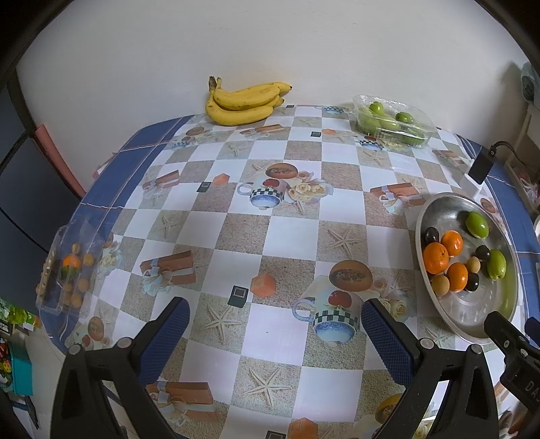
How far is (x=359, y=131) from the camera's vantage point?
385 millimetres

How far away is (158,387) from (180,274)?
0.159 meters

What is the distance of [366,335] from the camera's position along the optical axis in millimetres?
193

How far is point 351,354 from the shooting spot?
18.5 centimetres

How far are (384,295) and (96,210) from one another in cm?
59.9

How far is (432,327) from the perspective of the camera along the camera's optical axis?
0.180 meters

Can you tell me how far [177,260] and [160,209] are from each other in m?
0.120

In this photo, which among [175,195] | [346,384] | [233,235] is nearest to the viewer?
[346,384]

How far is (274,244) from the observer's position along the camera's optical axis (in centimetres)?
26.6

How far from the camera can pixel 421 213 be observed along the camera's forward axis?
0.748 ft

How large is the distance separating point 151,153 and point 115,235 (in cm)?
25.2

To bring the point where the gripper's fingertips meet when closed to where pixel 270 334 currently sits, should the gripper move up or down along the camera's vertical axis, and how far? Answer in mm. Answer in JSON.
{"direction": "down", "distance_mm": 70}

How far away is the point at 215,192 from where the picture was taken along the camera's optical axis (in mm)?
328

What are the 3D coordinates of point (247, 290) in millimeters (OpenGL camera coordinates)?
(-31, -62, -239)

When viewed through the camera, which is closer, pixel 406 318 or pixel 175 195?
pixel 406 318

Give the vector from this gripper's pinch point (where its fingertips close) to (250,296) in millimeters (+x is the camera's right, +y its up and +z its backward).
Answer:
(-27, -33, -103)

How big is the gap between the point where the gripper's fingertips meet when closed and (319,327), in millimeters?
110

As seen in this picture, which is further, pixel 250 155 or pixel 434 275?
pixel 250 155

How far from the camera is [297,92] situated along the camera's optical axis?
44.9 centimetres

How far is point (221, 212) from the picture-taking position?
306 mm

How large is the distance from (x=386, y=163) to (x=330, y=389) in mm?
365

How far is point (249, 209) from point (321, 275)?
140 millimetres

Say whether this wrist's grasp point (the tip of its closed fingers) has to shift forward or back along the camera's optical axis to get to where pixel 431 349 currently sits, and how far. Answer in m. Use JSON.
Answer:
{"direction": "back", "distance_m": 0.074}

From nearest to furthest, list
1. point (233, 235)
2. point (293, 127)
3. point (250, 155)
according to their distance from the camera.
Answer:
1. point (233, 235)
2. point (250, 155)
3. point (293, 127)

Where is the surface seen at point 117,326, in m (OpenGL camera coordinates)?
(-0.231, -0.131, -0.222)

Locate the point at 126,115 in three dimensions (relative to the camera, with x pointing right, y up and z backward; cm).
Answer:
(-55.2, 46.0, -53.0)

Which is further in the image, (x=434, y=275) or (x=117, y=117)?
(x=117, y=117)
